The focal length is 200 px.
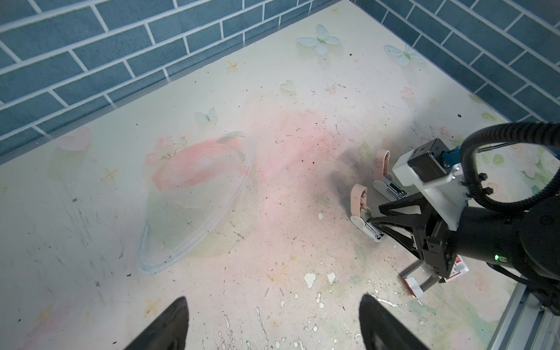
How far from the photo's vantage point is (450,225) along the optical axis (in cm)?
21.9

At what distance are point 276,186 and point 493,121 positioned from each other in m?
0.57

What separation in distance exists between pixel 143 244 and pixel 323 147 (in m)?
0.35

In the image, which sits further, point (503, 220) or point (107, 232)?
point (107, 232)

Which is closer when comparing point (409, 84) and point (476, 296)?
point (476, 296)

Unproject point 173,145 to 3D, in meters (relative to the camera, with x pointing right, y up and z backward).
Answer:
(-0.184, 0.076, -0.365)

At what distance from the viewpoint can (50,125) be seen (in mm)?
360

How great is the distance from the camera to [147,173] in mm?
341

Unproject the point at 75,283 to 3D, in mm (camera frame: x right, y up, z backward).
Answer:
(-277, -121, -275)

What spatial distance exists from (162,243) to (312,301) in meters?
0.24

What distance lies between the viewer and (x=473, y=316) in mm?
319

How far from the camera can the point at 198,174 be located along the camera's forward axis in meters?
0.35

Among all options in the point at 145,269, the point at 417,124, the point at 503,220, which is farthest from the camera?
the point at 417,124

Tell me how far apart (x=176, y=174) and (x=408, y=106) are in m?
0.54

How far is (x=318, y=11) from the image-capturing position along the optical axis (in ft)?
1.84

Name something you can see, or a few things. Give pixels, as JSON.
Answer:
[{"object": "clear plastic dish", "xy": [193, 200]}]

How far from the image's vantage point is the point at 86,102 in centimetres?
37.3

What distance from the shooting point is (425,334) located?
0.30 meters
